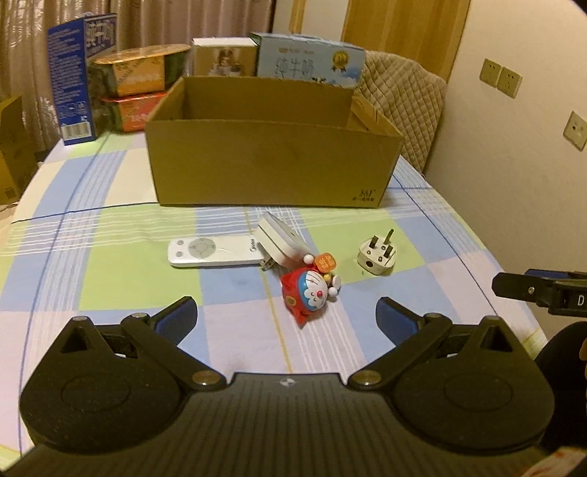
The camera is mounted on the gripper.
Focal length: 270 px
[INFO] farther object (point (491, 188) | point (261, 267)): Point (491, 188)
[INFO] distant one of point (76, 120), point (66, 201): Point (76, 120)
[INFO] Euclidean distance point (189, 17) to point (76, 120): 41 inches
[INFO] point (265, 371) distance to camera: 9 inches
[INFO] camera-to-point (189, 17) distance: 40 inches
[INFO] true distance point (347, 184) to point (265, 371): 11 inches
